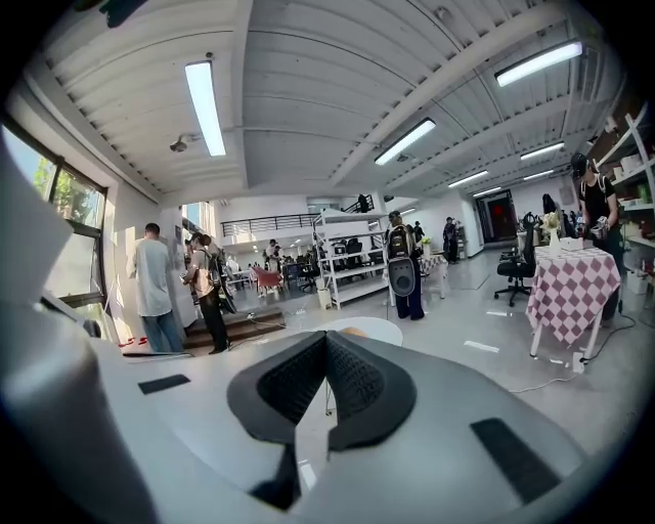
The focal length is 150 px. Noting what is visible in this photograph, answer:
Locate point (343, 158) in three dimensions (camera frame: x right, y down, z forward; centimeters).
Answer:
(26.3, -195.9, 266.1)

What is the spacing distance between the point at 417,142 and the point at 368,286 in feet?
10.210

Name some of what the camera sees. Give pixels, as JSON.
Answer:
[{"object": "container", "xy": [354, 331]}]

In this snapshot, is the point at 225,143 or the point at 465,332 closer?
the point at 465,332

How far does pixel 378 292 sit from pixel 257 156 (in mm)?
3615

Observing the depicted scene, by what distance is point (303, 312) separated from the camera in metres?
2.947

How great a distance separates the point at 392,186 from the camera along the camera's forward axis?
4.045 metres

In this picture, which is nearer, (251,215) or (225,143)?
(225,143)

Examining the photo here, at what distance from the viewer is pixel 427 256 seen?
2146 millimetres

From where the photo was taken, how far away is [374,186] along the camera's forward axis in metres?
4.026

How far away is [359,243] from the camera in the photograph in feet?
12.704

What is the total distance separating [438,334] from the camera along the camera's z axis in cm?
141.1

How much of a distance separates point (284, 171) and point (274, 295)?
114.25 inches

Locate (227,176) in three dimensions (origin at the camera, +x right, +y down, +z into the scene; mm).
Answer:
(-1879, -1531, 2340)

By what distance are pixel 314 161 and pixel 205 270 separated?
2572 mm

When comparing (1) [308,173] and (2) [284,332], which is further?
(1) [308,173]

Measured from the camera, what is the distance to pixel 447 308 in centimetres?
188.6

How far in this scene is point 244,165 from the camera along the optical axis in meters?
1.985
